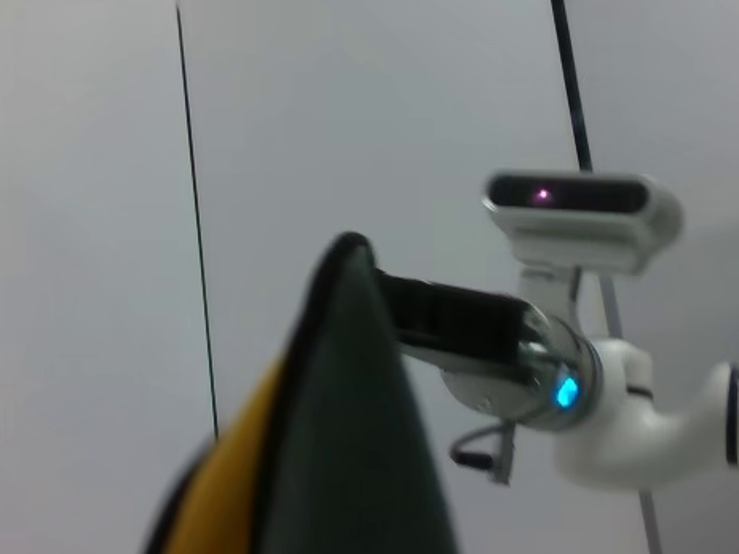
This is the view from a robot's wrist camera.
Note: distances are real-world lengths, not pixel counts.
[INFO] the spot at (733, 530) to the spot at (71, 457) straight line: 97 cm
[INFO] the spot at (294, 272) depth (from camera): 95 cm
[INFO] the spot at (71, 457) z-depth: 70 cm
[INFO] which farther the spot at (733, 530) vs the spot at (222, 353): The spot at (733, 530)
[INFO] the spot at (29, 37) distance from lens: 74 cm
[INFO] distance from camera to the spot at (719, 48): 147 cm
